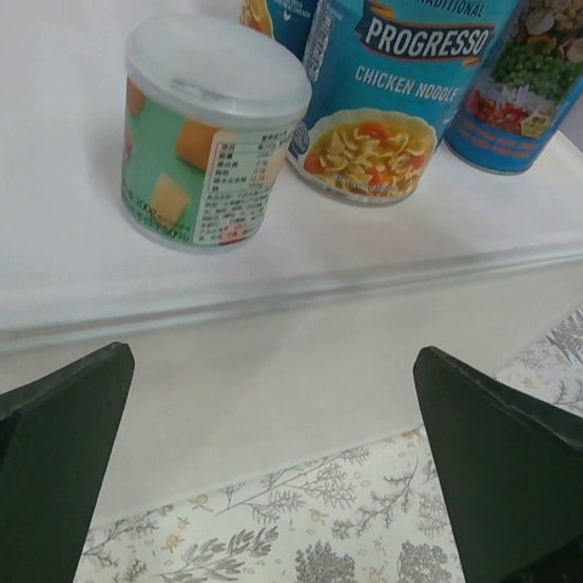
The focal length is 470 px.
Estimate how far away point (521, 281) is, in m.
0.26
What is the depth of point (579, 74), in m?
0.25
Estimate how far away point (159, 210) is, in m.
0.18
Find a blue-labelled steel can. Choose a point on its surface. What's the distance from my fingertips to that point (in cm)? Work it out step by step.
Where the fingertips would meet: at (267, 357), depth ≈ 14.9 cm
Blue-labelled steel can: at (391, 66), depth ≈ 19.7 cm
Forward = object depth - fingertip depth = 19.7 - 14.9 = 4.8 cm
Right of the fingertips ≈ 5.1 cm
Down from the fingertips ≈ -11.6 cm
Straight-line distance = √(forward² + right² + down²) = √(4.8² + 5.1² + (-11.6)²) = 13.6 cm
